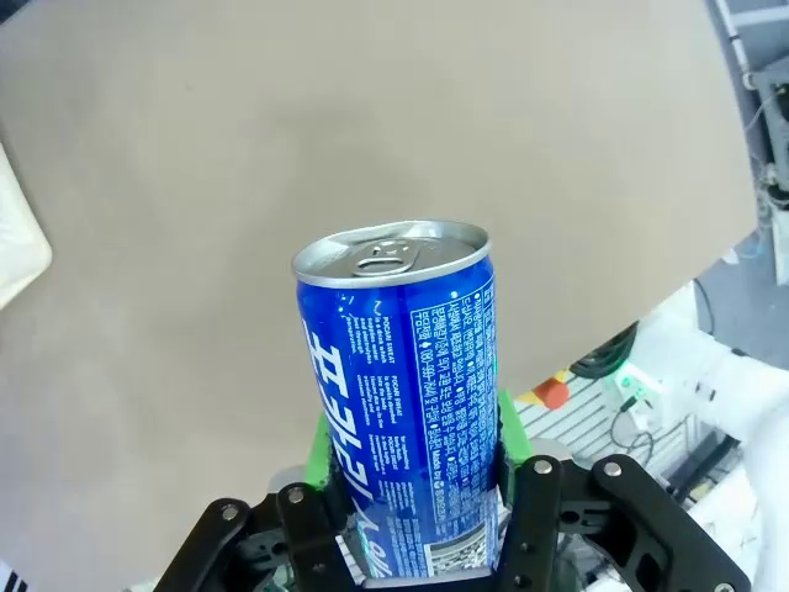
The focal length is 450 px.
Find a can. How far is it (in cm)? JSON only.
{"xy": [398, 295], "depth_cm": 9.9}
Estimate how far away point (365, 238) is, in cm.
12.7
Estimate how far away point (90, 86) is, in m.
0.29
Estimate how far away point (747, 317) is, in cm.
188.3
